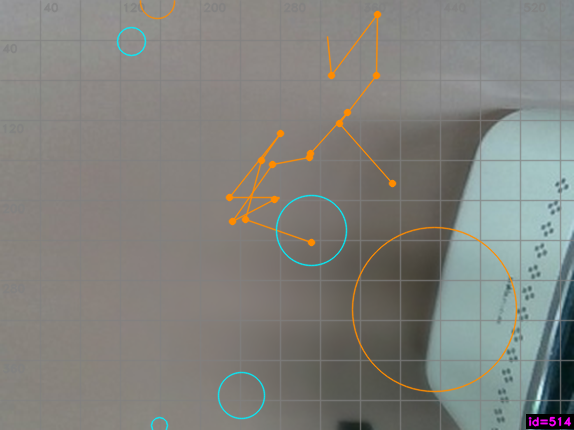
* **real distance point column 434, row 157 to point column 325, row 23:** 134 mm
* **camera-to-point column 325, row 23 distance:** 518 mm
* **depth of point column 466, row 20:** 533 mm
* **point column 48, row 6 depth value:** 485 mm
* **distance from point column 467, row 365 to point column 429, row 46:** 236 mm
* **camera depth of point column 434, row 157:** 551 mm
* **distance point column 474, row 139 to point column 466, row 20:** 92 mm
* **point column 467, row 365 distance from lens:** 489 mm
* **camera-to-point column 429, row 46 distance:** 533 mm
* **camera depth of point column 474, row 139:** 553 mm
